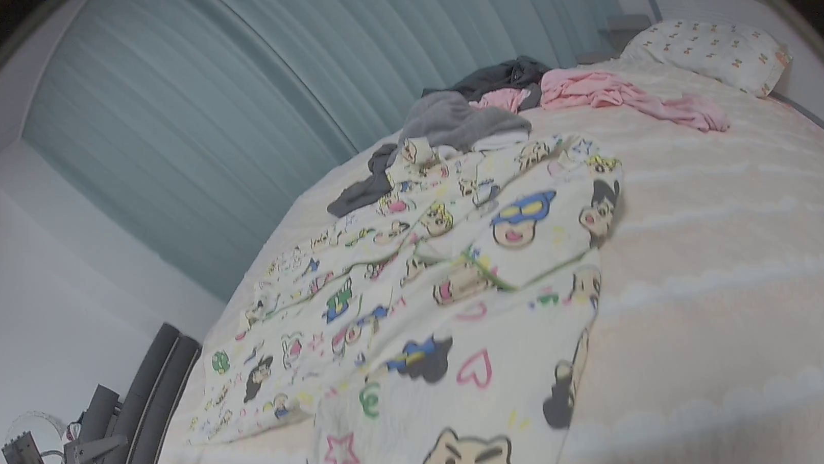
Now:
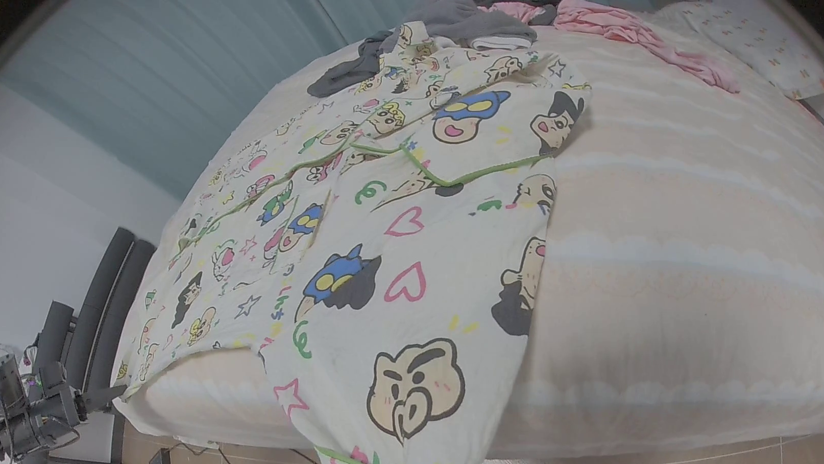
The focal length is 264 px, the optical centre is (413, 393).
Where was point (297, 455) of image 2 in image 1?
out of view
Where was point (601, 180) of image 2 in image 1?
[641, 312]
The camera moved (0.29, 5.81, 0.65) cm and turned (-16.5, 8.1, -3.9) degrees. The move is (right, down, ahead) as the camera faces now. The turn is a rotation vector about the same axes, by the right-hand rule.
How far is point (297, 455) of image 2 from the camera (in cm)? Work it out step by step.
Same point in image 1: out of view, so can't triangulate
Depth by eye ≈ 66.8 cm
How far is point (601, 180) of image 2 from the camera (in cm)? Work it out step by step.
Same point in image 1: (641, 312)
Lens distortion: too large to triangulate
Depth by eye ≈ 11.2 cm
